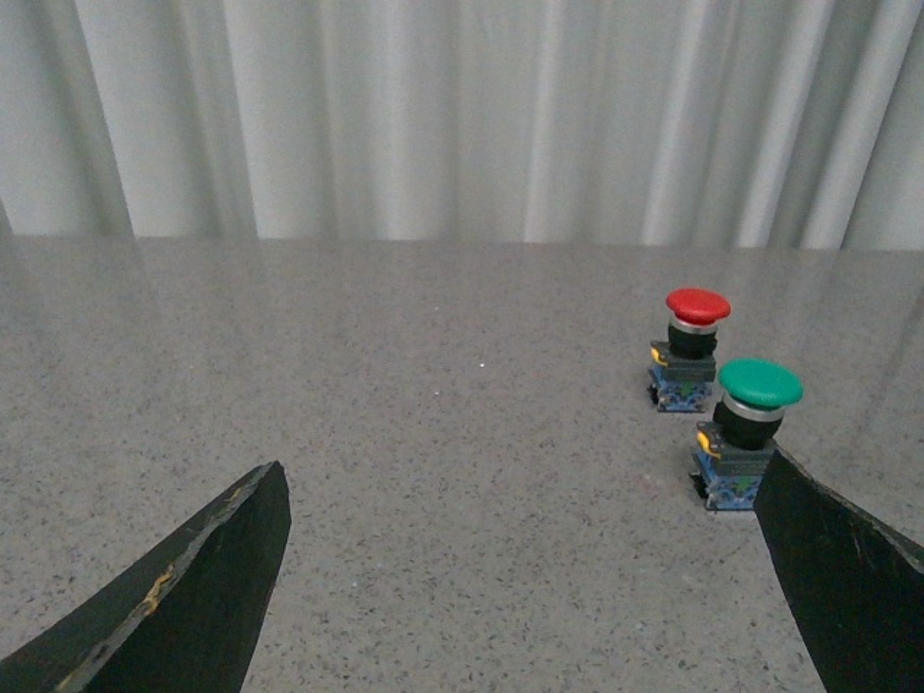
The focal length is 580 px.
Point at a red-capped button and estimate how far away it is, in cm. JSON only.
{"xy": [698, 306], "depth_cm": 34.9}
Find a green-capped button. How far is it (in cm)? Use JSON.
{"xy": [758, 383], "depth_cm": 27.3}
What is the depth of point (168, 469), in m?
0.33
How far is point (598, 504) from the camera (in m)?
0.30
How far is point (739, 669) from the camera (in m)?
0.23
